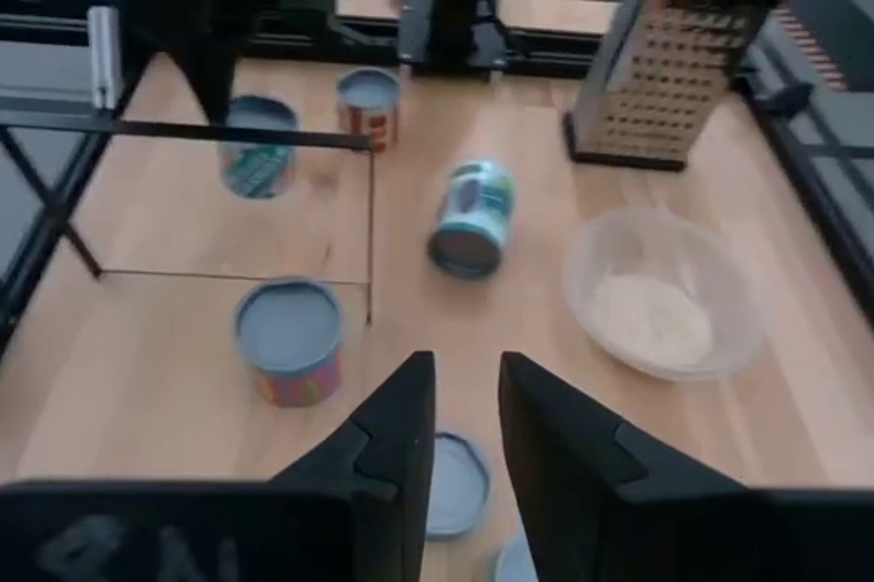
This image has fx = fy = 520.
depth reading for the metal grater (millimeters): 452
the teal-and-white can at <471, 233> grasp width (millimeters): 58
viewer distance to the teal-and-white can at <471, 233> (millimeters): 418
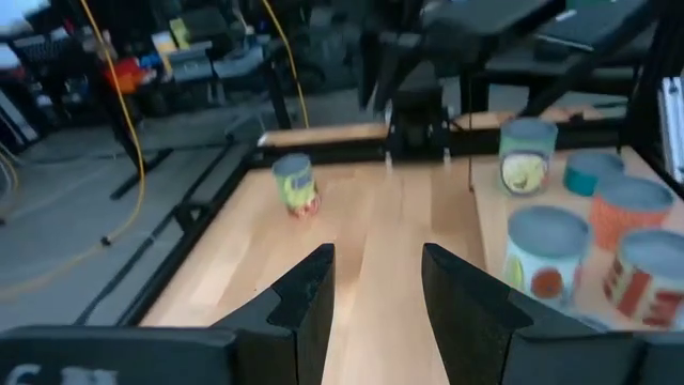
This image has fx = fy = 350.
depth reading for the teal can at <528, 133> (millimeters): 425
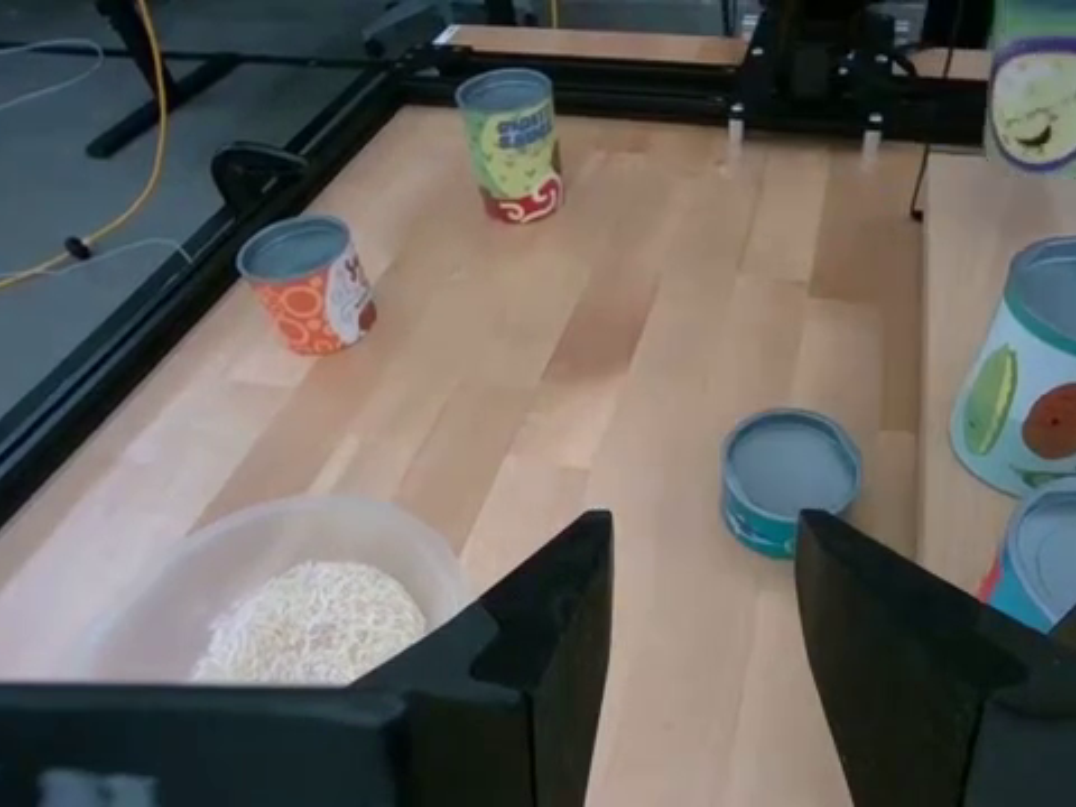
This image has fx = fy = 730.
depth reading for the orange can at <301, 270> (millimeters): 426
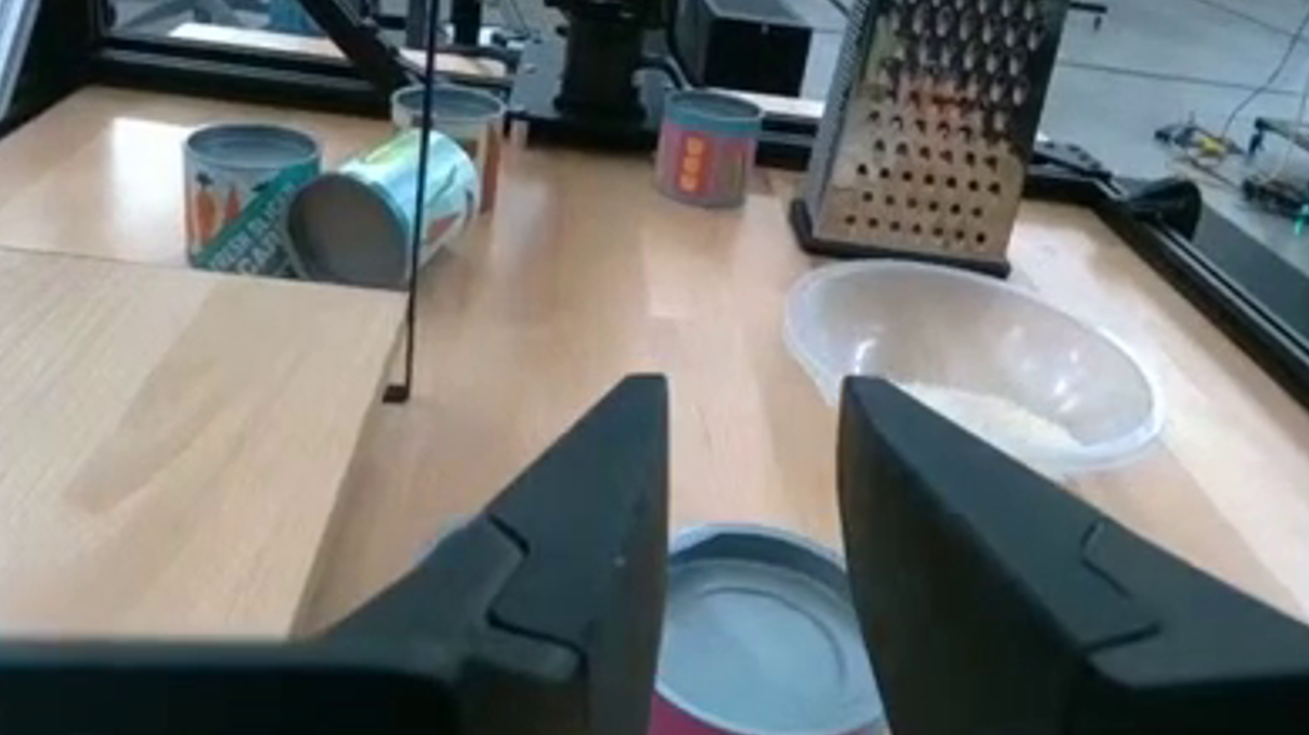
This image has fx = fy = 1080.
depth reading for the metal grater (millimeters): 598
